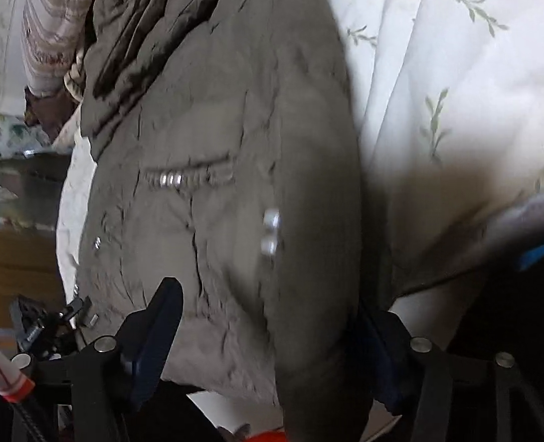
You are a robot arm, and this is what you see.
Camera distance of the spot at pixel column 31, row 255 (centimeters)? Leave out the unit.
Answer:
102.9
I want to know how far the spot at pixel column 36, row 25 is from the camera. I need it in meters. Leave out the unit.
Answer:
0.589
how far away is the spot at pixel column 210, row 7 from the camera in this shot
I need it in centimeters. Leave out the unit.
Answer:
24.5
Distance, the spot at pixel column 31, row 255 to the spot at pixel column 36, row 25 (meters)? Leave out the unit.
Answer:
0.929
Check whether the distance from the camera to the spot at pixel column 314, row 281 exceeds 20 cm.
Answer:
no
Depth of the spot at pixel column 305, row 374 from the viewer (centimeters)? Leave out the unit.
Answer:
10.3
